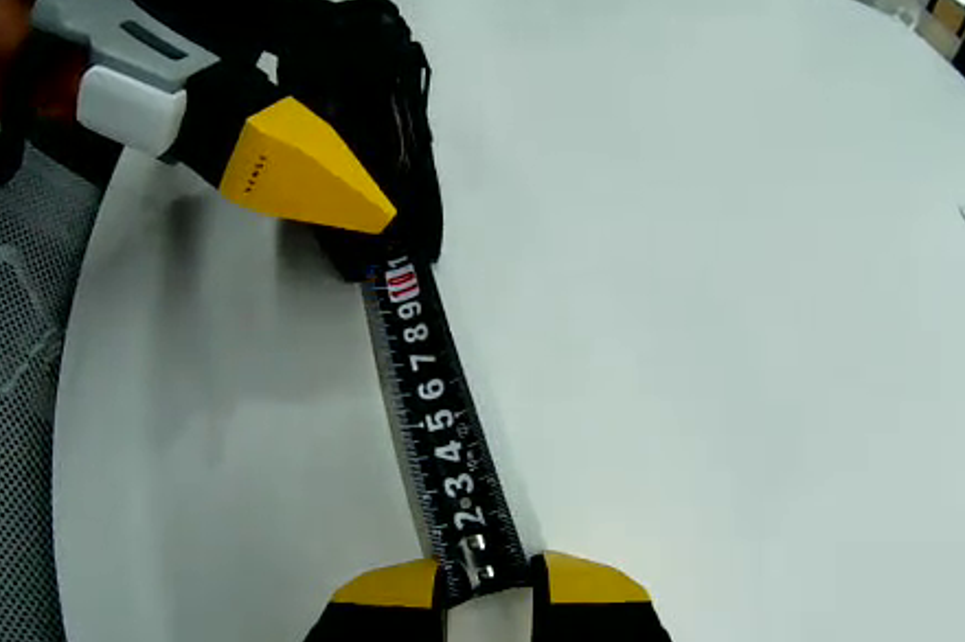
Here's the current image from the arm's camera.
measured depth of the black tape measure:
12 centimetres
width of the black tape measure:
2 centimetres
